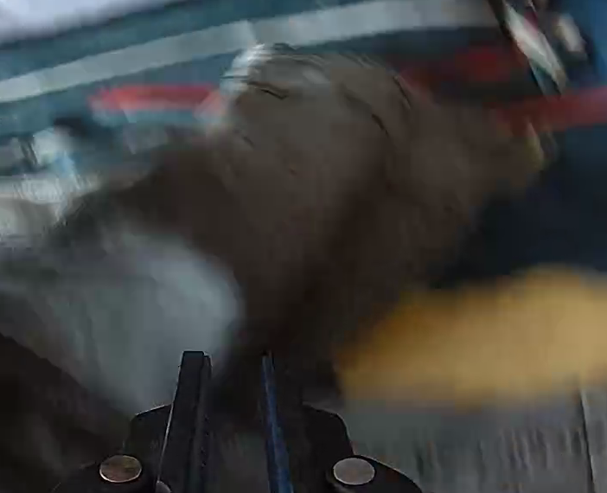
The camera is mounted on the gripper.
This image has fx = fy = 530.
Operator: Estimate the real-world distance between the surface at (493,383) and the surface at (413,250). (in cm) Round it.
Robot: Approx. 7 cm.
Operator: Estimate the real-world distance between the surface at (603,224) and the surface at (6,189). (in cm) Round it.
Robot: Approx. 36 cm.
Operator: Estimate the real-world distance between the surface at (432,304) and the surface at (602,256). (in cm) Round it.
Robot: Approx. 9 cm.
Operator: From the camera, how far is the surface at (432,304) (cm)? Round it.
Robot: Approx. 23 cm.
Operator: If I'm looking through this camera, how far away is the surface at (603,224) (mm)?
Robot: Approx. 229 mm.
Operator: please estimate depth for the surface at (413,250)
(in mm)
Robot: Approx. 225 mm.
